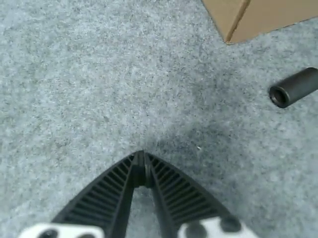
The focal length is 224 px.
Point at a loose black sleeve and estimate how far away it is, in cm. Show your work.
Position in the image: (294, 86)
Edge pixels: (290, 76), (301, 98)
Size in the image = √((301 − 290)² + (98 − 76)²) = 25 px
Physical size ≈ 1.7 cm
Distance = focal length × physical size ÷ size in the image = 224 × 1.7 ÷ 25 = 15.2 cm
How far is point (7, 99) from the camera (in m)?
0.164
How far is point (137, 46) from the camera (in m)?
0.182
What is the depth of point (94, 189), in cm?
9.7
